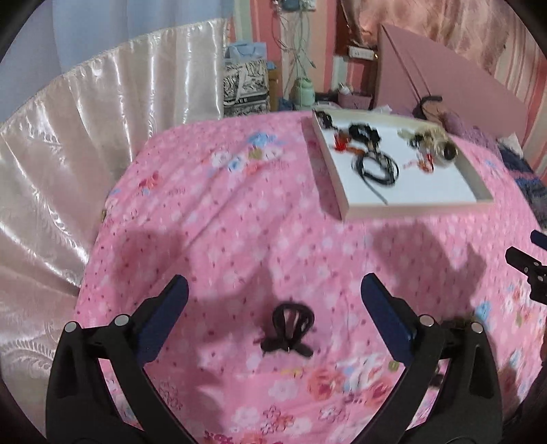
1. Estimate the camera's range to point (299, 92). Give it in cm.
About 101.7 cm
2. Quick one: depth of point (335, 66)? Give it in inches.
About 36.9 in
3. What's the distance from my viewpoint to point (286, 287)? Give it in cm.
About 21.0 cm
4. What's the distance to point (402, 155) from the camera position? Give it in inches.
About 13.0 in
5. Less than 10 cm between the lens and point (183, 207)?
No
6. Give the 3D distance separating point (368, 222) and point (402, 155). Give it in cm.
About 18.8 cm
